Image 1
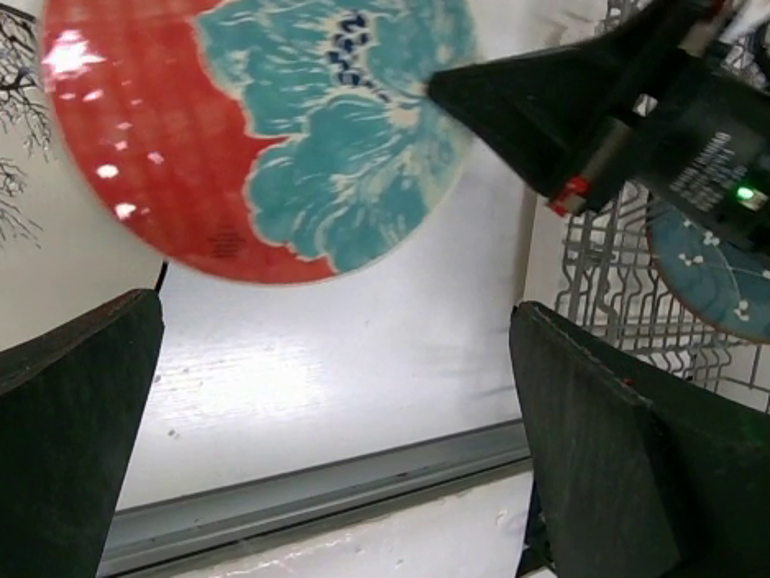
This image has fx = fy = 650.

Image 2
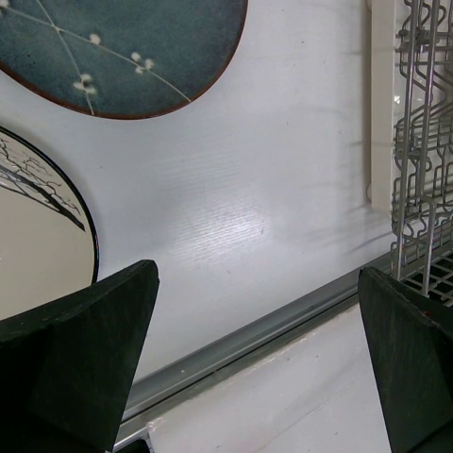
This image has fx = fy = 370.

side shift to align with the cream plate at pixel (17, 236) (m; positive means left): +0.18
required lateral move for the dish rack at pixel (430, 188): right
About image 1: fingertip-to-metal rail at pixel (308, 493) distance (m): 0.38
